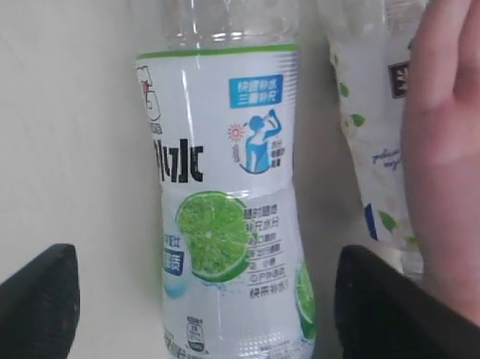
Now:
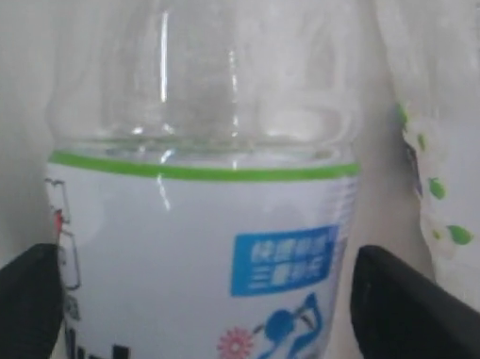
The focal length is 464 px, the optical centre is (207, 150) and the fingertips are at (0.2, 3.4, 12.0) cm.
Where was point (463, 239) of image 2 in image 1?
[359, 123]
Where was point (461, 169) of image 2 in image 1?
[357, 74]
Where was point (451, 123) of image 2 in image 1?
[351, 44]
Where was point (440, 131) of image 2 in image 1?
[344, 49]
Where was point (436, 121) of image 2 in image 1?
[341, 43]
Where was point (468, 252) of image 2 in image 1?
[362, 131]
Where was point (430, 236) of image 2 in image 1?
[344, 127]
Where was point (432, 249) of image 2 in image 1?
[346, 136]
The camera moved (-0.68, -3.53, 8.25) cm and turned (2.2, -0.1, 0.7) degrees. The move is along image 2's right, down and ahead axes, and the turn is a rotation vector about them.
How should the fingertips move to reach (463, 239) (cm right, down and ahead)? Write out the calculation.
Match in image 1: (359, 123)
Lens distortion: small
Without the rotation = (359, 123) rotated by (-2.2, 0.1, -0.7) degrees = (359, 139)
Disparity in x = 359 - 463 = -104 px
Pixels from centre = 359 - 207 = 152 px
Depth = (focal length * move right - pixels from centre * move ahead) / disparity = (464 * (-0.68) - 152 * 8.25) / (-104) = (-315.52 - 1254) / (-104) = -1569.52 / (-104) = 15.1 cm
Right of the camera = (x - centre x) * depth / focal length = (463 - 207) * 15.1 / 464 = 8.3 cm
Down from the camera = (y - centre y) * depth / focal length = (239 - 150) * 15.1 / 464 = 2.9 cm
Offset = (right, down, depth) - fingertips = (8.3, 2.9, 15.1) - (0.2, 3.4, 12.0) = (8.1, -0.5, 3.1) cm
If I closed now, would that point be between the fingertips? no
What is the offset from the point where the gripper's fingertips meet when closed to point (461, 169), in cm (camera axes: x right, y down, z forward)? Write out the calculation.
Match in image 1: (357, 74)
Lens distortion: small
Without the rotation = (357, 74) rotated by (-2.2, 0.1, -0.7) degrees = (356, 90)
Disparity in x = 356 - 461 = -105 px
Pixels from centre = 356 - 207 = 149 px
Depth = (focal length * move right - pixels from centre * move ahead) / disparity = (464 * (-0.68) - 149 * 8.25) / (-105) = (-315.52 - 1229.25) / (-105) = -1544.77 / (-105) = 14.7 cm
Right of the camera = (x - centre x) * depth / focal length = (461 - 207) * 14.7 / 464 = 8.0 cm
Down from the camera = (y - centre y) * depth / focal length = (169 - 150) * 14.7 / 464 = 0.6 cm
Offset = (right, down, depth) - fingertips = (8.0, 0.6, 14.7) - (0.2, 3.4, 12.0) = (7.8, -2.8, 2.7) cm
If I closed now, would that point be between the fingertips? no
